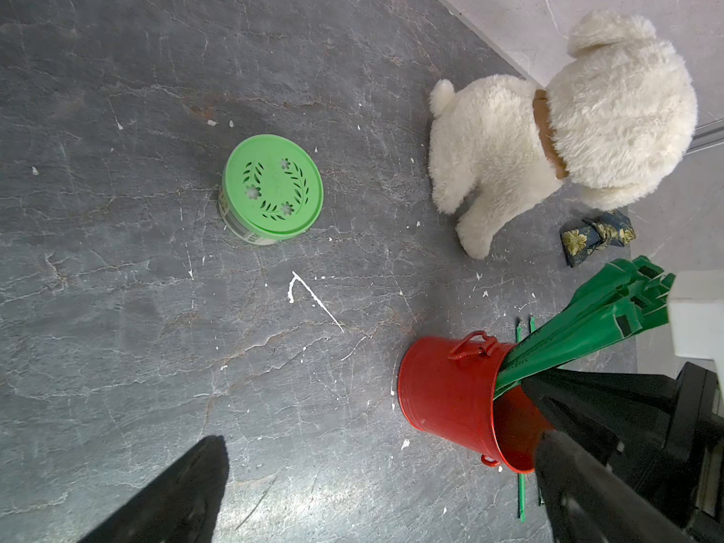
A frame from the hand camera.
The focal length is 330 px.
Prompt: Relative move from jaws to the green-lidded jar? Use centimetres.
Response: The green-lidded jar is 7.5 cm left, 3.6 cm up and 16.1 cm forward.

